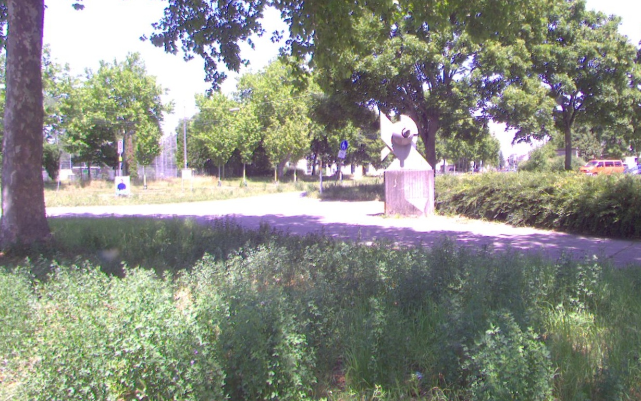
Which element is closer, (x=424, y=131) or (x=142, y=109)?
(x=424, y=131)

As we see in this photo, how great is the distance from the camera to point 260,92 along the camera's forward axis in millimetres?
61789

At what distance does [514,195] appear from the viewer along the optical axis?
13.1 m

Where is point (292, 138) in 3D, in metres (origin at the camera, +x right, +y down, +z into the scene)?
(-2.39, -5.16, 44.52)

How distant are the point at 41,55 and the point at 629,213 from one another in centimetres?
1119

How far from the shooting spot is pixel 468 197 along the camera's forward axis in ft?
48.7

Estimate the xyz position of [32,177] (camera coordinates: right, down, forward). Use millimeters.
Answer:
(-4687, -381, 8860)

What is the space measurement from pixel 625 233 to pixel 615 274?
14.3 feet

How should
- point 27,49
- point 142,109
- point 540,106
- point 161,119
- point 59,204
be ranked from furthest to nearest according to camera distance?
1. point 161,119
2. point 142,109
3. point 59,204
4. point 540,106
5. point 27,49

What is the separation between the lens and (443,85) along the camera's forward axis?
81.4ft

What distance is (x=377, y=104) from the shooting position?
2476cm

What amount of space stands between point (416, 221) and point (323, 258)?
7.48 m

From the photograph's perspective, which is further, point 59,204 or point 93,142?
point 93,142

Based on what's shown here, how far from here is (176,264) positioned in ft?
25.9

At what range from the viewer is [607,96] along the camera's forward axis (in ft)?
80.7

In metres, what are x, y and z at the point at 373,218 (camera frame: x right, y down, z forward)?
(1.71, 0.54, 16.26)

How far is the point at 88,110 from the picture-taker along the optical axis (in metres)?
56.2

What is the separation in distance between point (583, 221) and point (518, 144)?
2184 cm

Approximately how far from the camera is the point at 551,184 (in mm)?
12049

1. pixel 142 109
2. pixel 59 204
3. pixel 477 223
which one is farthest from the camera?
pixel 142 109

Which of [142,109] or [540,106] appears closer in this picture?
[540,106]

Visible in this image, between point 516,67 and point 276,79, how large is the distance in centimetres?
4272

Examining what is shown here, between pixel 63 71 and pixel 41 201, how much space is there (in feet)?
166
